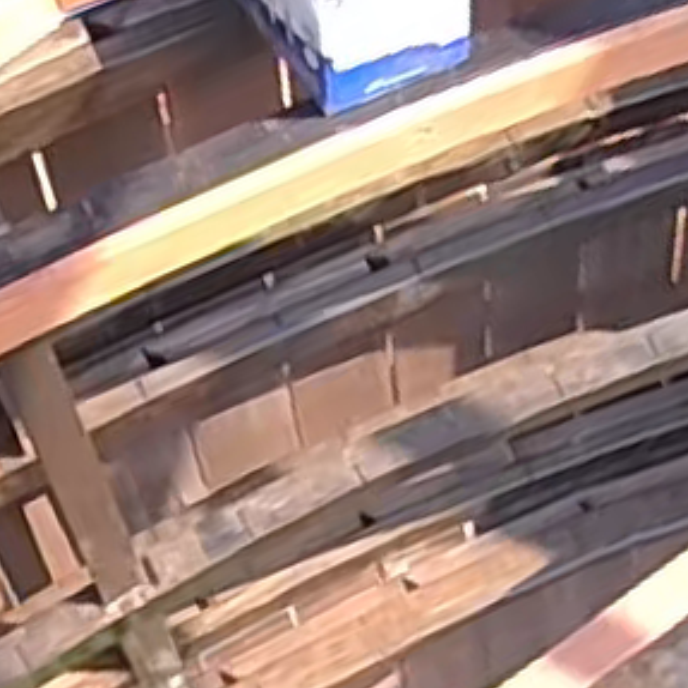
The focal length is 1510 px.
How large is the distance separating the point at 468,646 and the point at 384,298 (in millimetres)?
493

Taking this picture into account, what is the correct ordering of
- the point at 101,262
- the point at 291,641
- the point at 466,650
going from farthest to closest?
the point at 466,650, the point at 291,641, the point at 101,262

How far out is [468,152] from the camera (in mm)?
1024

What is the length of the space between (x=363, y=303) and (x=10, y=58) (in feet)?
1.041

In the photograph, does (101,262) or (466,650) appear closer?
(101,262)

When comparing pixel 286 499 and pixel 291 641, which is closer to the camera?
pixel 286 499

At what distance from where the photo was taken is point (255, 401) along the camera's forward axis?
1106mm

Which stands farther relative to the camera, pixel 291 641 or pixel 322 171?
pixel 291 641

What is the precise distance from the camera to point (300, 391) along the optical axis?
1.131 meters

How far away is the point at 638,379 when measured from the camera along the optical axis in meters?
1.016

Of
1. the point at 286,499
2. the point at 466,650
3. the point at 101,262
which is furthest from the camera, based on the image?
the point at 466,650

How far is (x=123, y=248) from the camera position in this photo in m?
0.722

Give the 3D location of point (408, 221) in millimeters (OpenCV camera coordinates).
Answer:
(45, -86, 1055)

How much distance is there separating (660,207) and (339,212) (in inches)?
11.36

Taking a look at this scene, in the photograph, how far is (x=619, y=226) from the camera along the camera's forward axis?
116.7cm

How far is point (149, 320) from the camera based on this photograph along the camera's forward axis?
3.185 feet

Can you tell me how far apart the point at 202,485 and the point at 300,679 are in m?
0.189

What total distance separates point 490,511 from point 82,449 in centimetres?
53.0

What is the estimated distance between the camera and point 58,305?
71.5cm

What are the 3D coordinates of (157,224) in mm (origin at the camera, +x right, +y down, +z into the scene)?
(-91, -58, 726)

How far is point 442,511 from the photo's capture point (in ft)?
4.123

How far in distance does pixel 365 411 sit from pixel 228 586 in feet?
0.619

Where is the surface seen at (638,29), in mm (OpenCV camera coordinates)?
(152, -162, 775)
